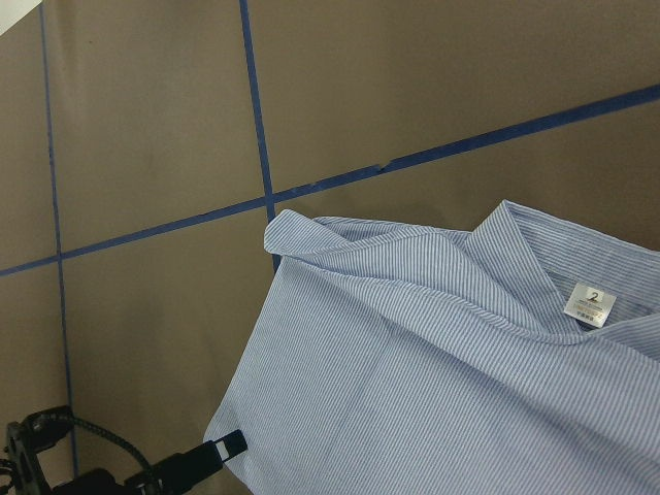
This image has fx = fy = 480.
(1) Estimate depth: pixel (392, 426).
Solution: 0.392 m
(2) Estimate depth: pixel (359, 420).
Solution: 0.410 m
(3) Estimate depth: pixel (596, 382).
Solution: 0.327 m
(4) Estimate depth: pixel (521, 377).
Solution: 0.339 m
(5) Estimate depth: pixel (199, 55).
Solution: 0.544 m
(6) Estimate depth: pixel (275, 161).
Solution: 0.483 m
